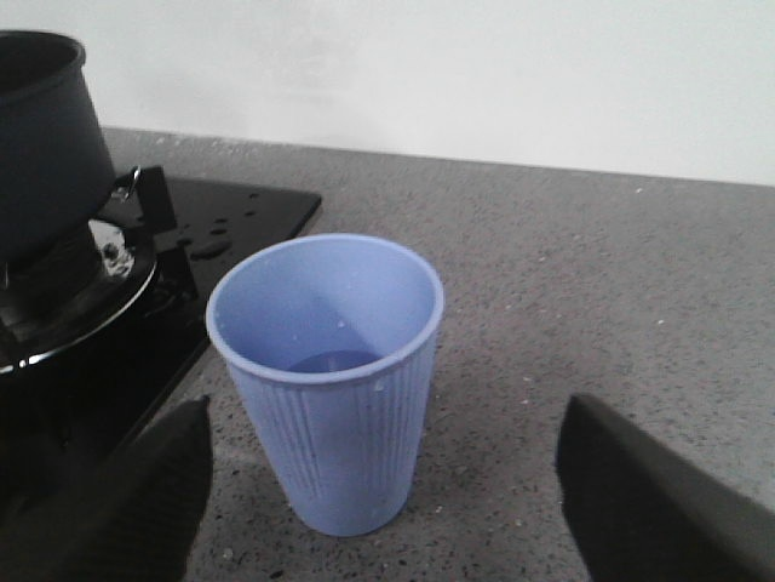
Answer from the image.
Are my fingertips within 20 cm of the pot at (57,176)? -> Nope.
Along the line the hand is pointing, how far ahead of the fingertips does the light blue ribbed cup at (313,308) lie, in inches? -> Around 5.1 in.
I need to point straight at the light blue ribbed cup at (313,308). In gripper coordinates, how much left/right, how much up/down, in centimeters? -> 3.2 cm left, then 2.8 cm down.
